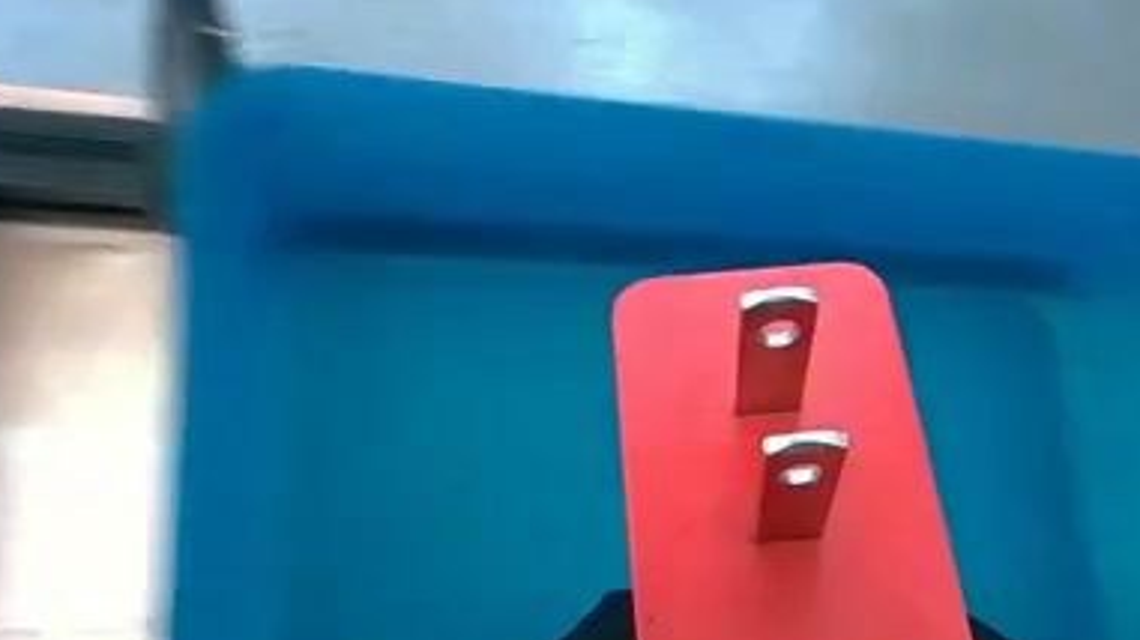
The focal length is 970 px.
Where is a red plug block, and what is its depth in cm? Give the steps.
Pixel: (791, 503)
Opposite edges: (633, 556), (943, 530)
Apparent span = sqrt((943 - 633)**2 + (556 - 530)**2) = 311 px
Real span ~ 2.8 cm
Distance from the camera = focal length * real span / apparent span = 970 * 2.8 / 311 = 8.7 cm
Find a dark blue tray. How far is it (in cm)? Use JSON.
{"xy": [378, 521], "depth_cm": 24.3}
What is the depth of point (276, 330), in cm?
24.5
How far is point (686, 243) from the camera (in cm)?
27.3
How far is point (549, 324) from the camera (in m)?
0.27
